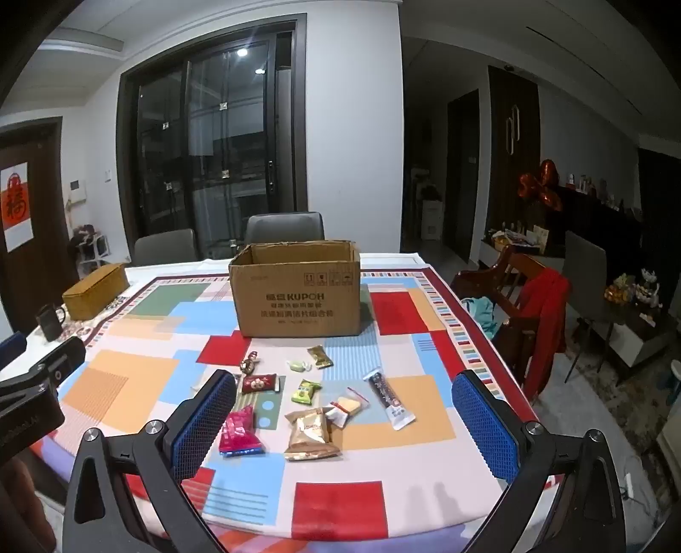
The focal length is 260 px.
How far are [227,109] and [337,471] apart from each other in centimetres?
196.3

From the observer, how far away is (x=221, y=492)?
0.698 ft

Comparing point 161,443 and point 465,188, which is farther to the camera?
point 465,188

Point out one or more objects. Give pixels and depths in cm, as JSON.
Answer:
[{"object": "open cardboard box", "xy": [298, 293], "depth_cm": 44.8}, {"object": "table", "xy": [425, 502], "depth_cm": 21.1}, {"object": "pink packet", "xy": [238, 430], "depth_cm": 27.6}, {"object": "tan packet", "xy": [310, 434], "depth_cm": 27.2}, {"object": "long dark bar", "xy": [389, 397], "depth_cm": 34.3}]

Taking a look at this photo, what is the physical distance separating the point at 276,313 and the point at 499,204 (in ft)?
8.619

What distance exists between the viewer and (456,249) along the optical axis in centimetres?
319.7

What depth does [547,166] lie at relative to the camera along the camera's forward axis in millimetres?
1907

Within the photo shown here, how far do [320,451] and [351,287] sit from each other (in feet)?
0.881

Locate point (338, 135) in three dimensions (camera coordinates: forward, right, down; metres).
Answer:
(1.364, -0.038, -0.937)

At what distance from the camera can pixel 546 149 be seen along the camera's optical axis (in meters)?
1.894

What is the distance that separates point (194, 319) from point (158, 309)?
158 mm

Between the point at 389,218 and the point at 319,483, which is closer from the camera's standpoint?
the point at 319,483

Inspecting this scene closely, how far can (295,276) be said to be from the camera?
17.08 inches

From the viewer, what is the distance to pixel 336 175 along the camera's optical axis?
4.845 feet

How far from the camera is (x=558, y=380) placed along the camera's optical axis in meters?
1.164

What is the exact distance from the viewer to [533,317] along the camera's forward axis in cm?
60.8

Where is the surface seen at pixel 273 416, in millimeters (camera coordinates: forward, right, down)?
(330, -100, 173)
